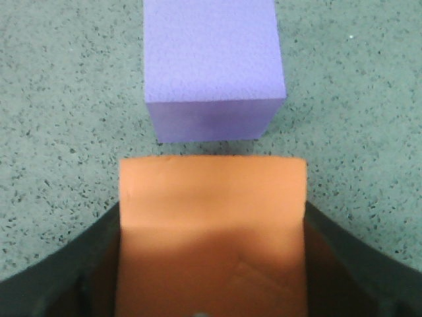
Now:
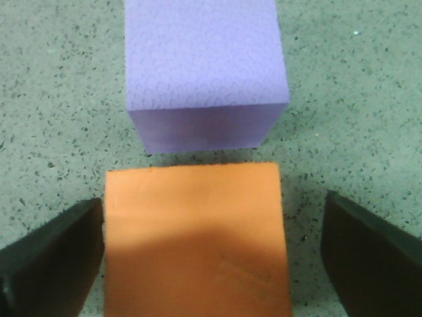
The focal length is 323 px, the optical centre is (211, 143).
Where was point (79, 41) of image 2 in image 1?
[98, 41]
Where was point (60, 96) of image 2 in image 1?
[80, 90]
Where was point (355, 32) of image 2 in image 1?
[350, 36]
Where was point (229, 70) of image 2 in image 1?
[234, 69]
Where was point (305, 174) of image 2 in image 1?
hidden
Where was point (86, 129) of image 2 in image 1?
[103, 120]
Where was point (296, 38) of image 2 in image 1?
[295, 41]
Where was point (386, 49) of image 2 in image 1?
[379, 52]
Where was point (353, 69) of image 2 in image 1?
[347, 69]
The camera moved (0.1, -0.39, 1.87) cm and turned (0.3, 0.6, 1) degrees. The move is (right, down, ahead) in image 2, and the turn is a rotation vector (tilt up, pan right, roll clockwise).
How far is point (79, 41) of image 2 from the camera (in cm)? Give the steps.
In image 1: (98, 41)
Lens distortion: small
Corrected for the turn = (98, 41) rotated by (-0.3, -0.6, -1) degrees = (93, 44)
Disparity in x = 93 − 79 = 14 px
Pixels from centre = 93 − 211 = -118 px
Depth = (focal length × move right − pixels from centre × move ahead) / disparity = (323 × 0.1 − (-118) × 1.87) / 14 = (32.3 − (-220.66)) / 14 = 252.96 / 14 = 18.1 cm
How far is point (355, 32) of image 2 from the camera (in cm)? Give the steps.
In image 1: (350, 36)
Lens distortion: small
Corrected for the turn = (350, 36) rotated by (-0.3, -0.6, -1) degrees = (344, 36)
Disparity in x = 344 − 355 = -11 px
Pixels from centre = 344 − 211 = 133 px
Depth = (focal length × move right − pixels from centre × move ahead) / disparity = (323 × 0.1 − 133 × 1.87) / (-11) = (32.3 − 248.71) / (-11) = -216.41 / (-11) = 19.7 cm
